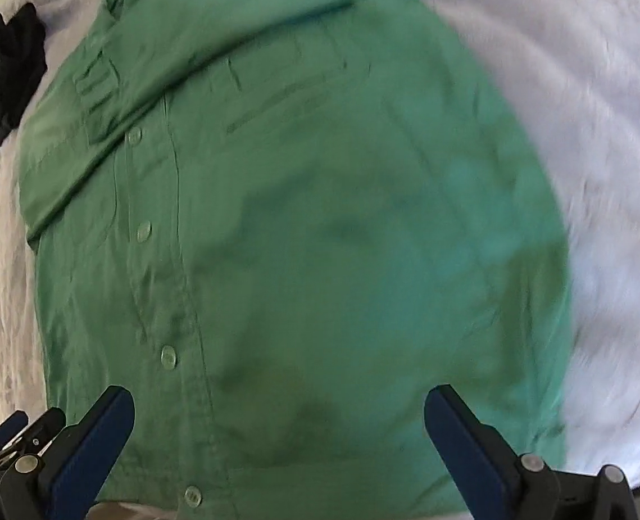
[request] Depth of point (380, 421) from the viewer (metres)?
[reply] ~0.169 m
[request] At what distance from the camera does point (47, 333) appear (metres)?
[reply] ~0.308 m
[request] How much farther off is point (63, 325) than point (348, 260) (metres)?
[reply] ~0.107 m
